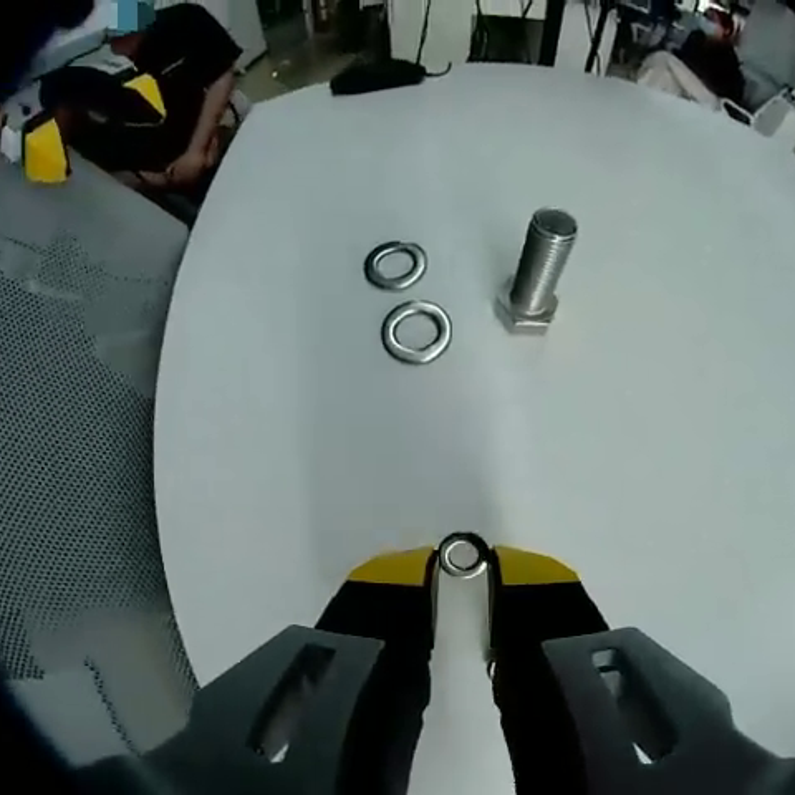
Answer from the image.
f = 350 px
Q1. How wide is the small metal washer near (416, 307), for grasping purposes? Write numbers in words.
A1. four centimetres

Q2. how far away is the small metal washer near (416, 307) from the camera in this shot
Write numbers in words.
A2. eighteen centimetres

